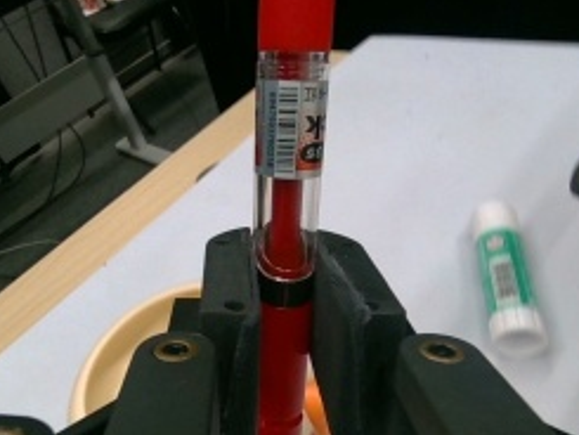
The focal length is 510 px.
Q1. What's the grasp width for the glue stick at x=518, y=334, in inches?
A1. 0.9

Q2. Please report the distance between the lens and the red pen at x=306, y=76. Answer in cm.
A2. 8.5

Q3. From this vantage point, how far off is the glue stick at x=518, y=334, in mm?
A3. 247

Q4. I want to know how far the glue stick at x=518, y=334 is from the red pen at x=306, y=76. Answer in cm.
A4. 21.2

